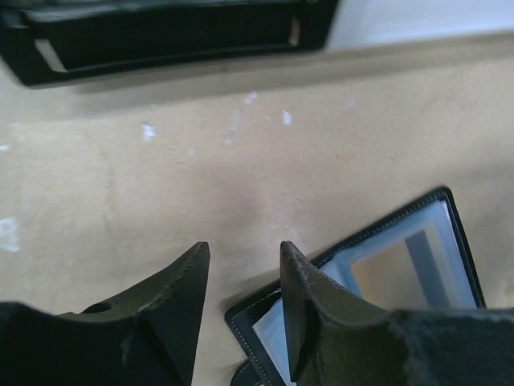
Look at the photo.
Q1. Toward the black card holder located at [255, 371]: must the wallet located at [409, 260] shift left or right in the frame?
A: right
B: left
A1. B: left

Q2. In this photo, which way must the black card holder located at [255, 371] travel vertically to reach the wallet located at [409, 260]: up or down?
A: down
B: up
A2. B: up

